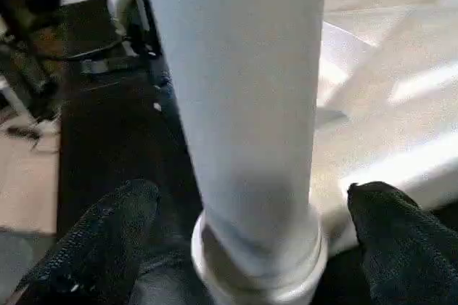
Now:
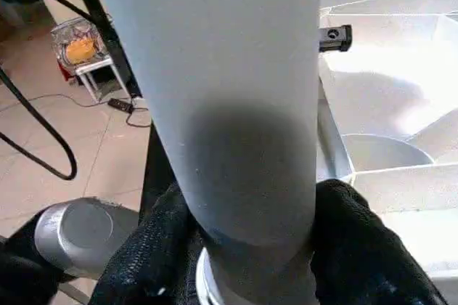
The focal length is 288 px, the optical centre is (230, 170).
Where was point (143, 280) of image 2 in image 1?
on the gripper
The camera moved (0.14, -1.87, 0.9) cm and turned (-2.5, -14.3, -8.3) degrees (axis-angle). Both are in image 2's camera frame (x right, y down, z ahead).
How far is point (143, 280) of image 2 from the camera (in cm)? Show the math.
Same point in image 1: it moves with the camera, so can't triangulate
Depth: about 6.3 cm
